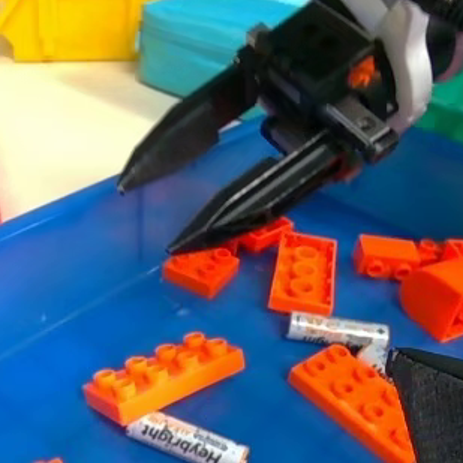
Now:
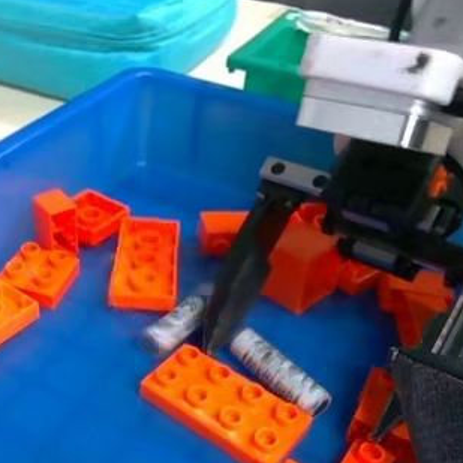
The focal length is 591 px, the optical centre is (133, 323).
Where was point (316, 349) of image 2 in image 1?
hidden
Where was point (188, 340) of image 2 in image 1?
[335, 345]
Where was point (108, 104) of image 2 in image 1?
hidden
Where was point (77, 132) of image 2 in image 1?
[257, 146]
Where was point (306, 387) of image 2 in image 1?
hidden
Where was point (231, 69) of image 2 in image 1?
hidden
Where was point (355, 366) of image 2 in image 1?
out of view
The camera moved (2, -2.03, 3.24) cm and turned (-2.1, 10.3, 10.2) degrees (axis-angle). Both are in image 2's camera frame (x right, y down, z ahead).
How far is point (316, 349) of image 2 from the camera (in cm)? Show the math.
Same point in image 1: hidden, so can't triangulate
Depth by eye ≈ 26.1 cm
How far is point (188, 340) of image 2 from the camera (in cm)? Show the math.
Same point in image 1: (335, 345)
Lens distortion: small
Without the rotation = (335, 345) rotated by (2.1, -10.3, -10.2) degrees = (221, 298)
Parallax in y = 298 − 340 = -42 px
Pixels from centre = 298 − 323 = -25 px
Depth = (focal length × move down − pixels from centre × move ahead) / parallax = (591 × (-2.03) − (-25) × 3.24) / (-42) = (-1199.73 − (-81)) / (-42) = -1118.73 / (-42) = 26.6 cm
